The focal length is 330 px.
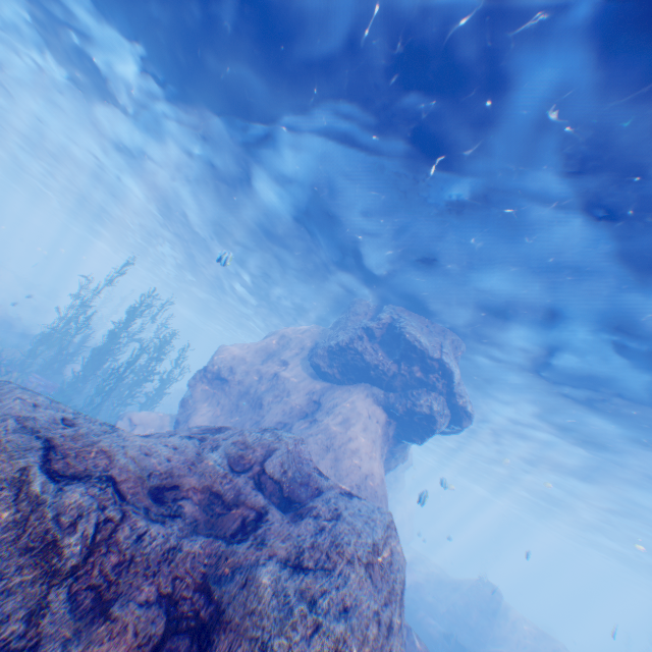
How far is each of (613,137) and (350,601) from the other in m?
8.45

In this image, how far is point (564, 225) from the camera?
755 centimetres

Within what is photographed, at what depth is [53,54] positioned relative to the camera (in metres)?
12.7

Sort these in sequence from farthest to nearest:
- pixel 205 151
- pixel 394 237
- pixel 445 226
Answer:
pixel 205 151, pixel 394 237, pixel 445 226

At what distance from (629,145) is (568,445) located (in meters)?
18.3

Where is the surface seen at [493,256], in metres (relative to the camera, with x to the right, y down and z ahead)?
(4.88, -2.03, 9.48)

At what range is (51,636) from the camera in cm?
303

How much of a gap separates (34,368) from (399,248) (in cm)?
2092

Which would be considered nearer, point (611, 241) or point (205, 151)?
point (611, 241)

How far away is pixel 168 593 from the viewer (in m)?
3.71

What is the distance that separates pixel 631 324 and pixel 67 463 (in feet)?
41.6

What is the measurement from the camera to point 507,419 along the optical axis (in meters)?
20.0

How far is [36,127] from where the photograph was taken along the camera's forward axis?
20734 millimetres

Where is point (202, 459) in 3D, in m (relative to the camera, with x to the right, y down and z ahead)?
(-2.25, 2.44, 5.93)

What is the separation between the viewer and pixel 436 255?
35.3ft

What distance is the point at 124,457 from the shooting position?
15.5ft

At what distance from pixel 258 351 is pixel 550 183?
12924mm

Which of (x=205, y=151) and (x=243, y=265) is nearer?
(x=205, y=151)

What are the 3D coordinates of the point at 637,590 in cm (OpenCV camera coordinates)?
(5457, 4635, 5716)

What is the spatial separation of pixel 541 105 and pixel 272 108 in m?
6.70

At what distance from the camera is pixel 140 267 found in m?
46.6

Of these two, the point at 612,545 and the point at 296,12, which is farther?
the point at 612,545

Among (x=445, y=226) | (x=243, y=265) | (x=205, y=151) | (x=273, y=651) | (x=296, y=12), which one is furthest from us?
(x=243, y=265)
